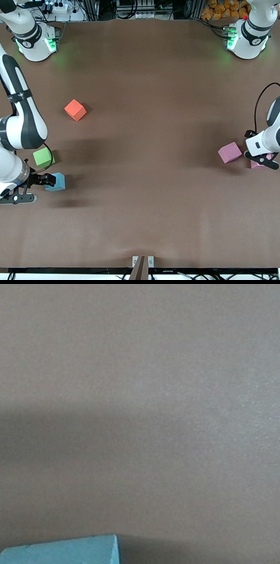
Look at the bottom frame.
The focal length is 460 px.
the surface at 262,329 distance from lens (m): 0.24
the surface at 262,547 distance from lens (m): 0.24
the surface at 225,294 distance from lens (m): 0.24
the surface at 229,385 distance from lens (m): 0.24
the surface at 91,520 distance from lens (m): 0.24
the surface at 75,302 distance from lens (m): 0.24
